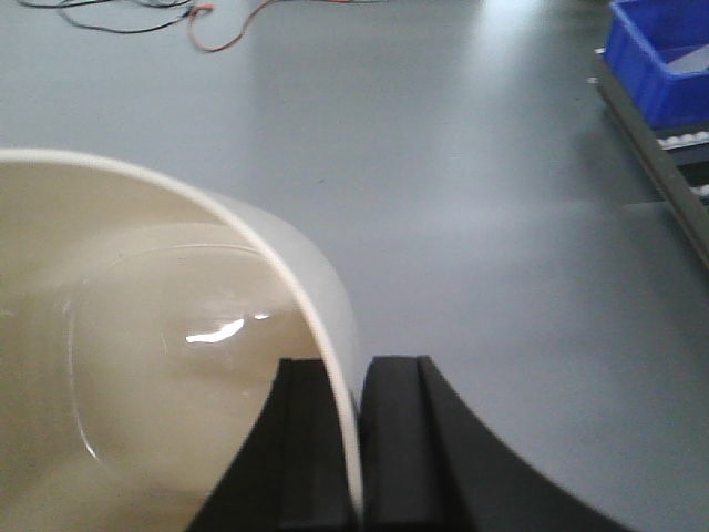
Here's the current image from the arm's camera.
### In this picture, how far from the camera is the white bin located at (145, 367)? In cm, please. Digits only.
17.9

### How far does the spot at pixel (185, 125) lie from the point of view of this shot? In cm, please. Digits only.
168.9

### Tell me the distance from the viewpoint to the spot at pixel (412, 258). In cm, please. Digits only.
137.8

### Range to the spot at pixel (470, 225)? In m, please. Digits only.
1.454

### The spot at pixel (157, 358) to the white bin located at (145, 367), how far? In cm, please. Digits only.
0.5

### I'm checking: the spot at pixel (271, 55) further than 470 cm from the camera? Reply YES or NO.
NO.

